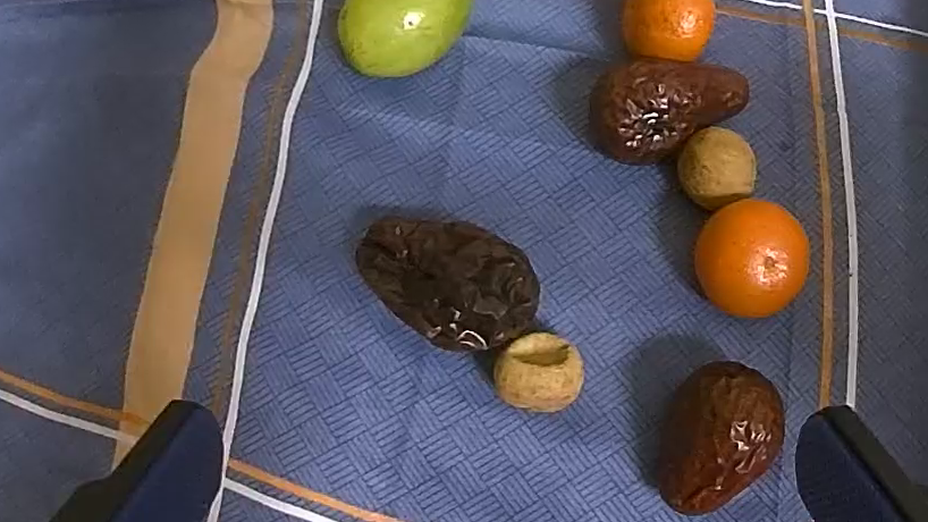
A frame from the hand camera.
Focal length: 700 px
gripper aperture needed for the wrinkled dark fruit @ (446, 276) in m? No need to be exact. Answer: 0.03 meters
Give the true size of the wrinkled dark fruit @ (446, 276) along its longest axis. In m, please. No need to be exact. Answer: 0.06 meters
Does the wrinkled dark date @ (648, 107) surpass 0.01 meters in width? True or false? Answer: true
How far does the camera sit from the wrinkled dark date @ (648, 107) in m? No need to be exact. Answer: 0.21 meters
